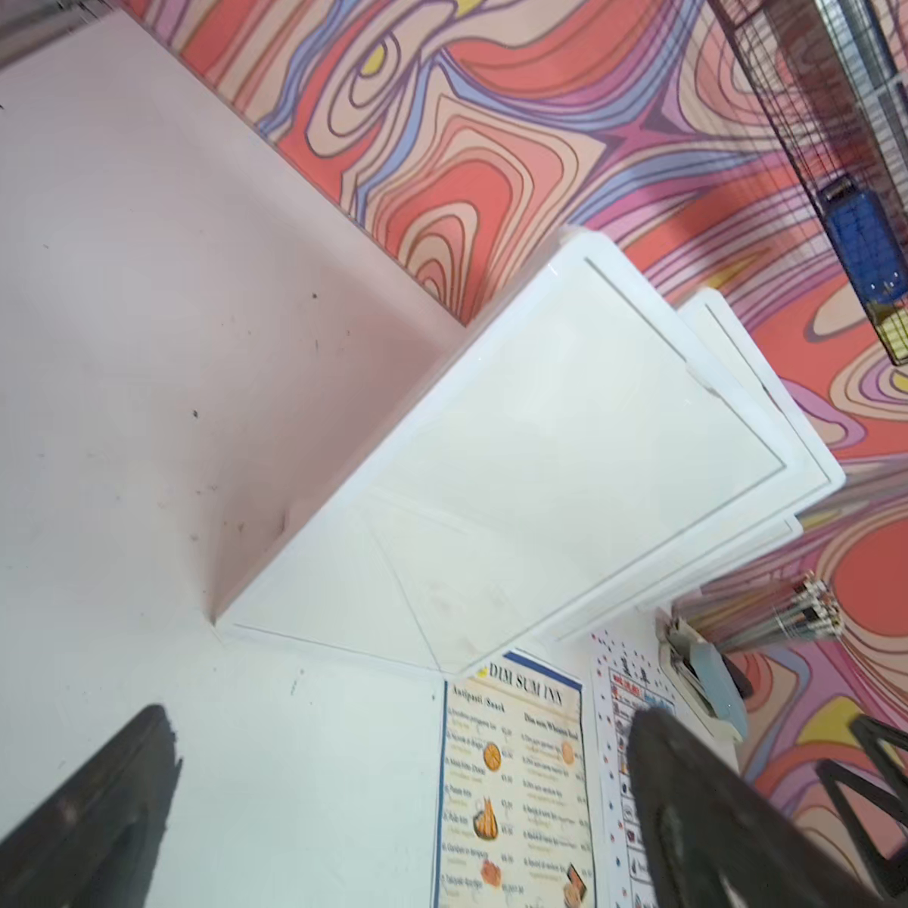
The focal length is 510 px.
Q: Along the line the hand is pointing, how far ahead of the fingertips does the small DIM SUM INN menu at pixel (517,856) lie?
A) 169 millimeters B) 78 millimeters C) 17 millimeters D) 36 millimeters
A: A
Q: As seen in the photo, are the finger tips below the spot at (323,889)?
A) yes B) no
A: B
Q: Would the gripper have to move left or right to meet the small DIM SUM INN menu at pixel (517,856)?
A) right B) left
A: A
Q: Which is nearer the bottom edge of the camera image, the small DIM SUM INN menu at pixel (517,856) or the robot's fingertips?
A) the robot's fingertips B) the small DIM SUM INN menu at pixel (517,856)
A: B
